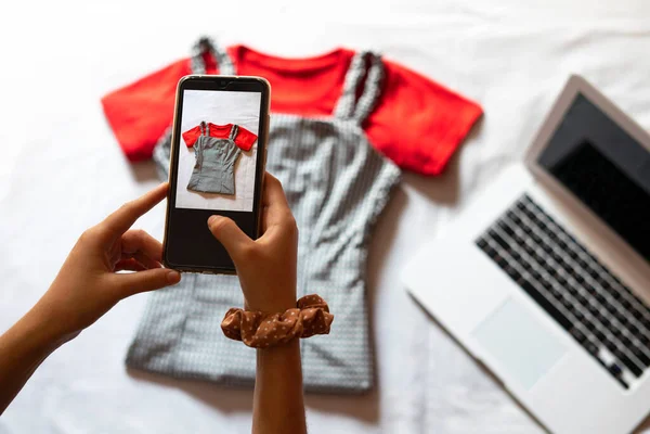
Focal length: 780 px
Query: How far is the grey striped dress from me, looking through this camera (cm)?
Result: ~89.2 cm
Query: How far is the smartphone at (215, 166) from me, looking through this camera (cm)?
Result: ~69.6 cm
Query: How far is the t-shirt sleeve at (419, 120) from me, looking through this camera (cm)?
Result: ~91.4 cm
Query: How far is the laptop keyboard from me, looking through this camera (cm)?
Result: ~85.5 cm
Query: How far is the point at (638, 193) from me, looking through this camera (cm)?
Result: ~77.6 cm
